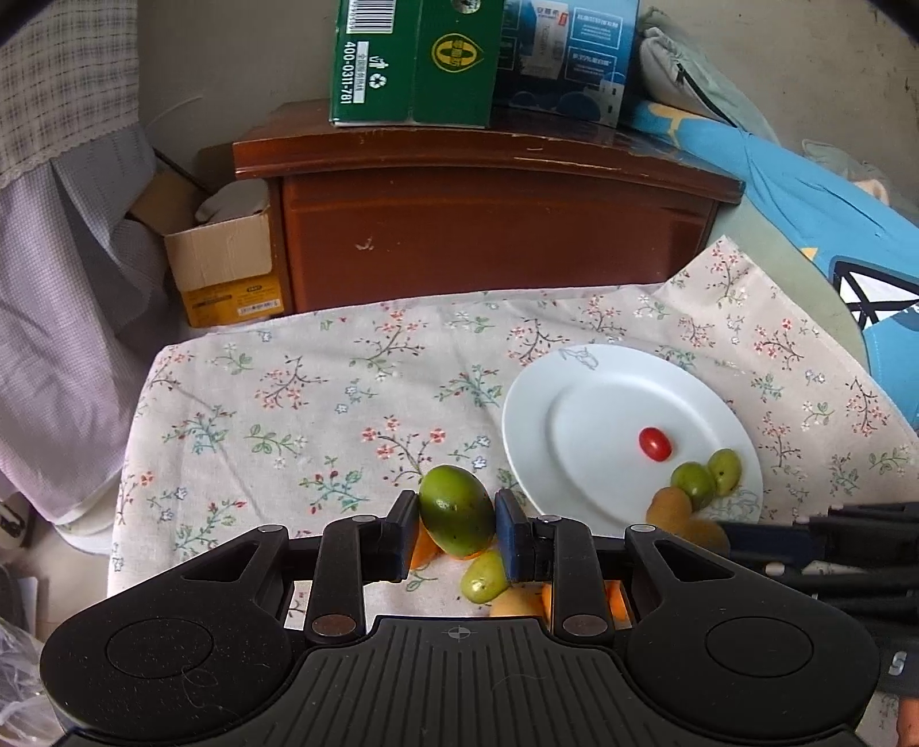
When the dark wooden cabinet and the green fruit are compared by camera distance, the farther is the dark wooden cabinet.
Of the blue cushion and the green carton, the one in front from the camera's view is the green carton.
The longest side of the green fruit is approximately 3 centimeters.
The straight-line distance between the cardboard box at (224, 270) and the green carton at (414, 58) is 31 centimeters.
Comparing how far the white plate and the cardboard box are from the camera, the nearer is the white plate.
